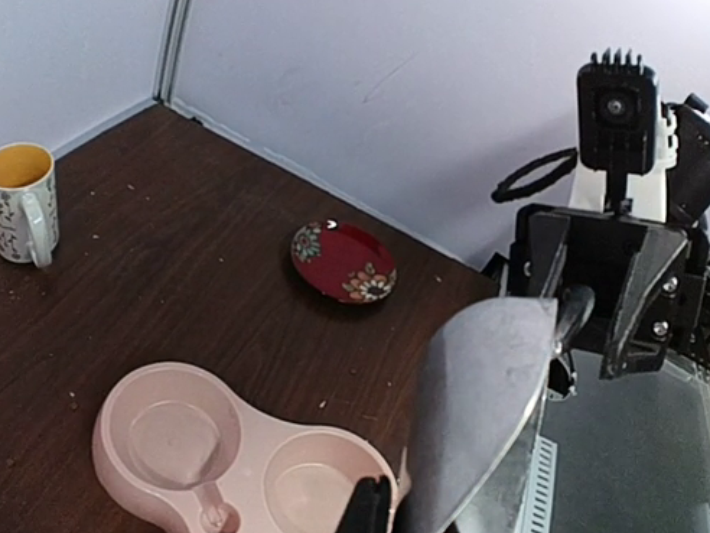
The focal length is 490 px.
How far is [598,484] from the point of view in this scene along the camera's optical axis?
0.56 meters

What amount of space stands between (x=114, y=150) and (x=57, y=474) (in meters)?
0.51

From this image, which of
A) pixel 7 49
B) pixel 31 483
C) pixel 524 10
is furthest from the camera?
pixel 524 10

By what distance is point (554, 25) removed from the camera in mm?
592

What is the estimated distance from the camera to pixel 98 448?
0.37 metres

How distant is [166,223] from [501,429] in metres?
0.63

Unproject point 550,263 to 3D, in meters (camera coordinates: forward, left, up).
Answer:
(0.187, -0.079, 0.001)

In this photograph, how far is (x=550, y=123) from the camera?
678 millimetres

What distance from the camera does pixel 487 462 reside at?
0.245 feet

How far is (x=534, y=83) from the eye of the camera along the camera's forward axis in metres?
0.65

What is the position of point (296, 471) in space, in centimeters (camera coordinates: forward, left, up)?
(46.0, 6.1, -20.6)

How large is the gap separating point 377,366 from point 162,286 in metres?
0.28

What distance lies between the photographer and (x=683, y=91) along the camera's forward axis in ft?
1.86

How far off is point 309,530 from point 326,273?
34.8 cm

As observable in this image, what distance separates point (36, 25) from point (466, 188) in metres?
0.71

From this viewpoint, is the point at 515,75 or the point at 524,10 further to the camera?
the point at 515,75

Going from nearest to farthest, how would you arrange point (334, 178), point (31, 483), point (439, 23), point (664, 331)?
point (664, 331) → point (31, 483) → point (439, 23) → point (334, 178)

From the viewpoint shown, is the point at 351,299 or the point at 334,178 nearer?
the point at 351,299

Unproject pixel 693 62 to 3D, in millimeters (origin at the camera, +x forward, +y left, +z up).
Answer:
(538, -485, 293)

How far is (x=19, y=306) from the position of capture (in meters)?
0.47

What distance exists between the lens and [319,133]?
0.83 m

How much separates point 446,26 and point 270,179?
37.0 cm
